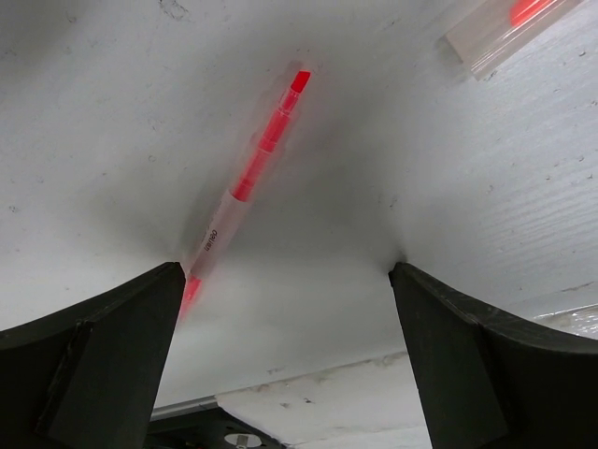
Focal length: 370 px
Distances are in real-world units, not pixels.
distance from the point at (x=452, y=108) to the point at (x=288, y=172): 5.2 cm
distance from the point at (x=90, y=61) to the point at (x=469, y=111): 10.6 cm
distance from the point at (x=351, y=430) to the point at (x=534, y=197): 22.2 cm
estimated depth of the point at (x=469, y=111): 10.0 cm
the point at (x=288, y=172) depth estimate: 12.0 cm
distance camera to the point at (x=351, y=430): 26.8 cm
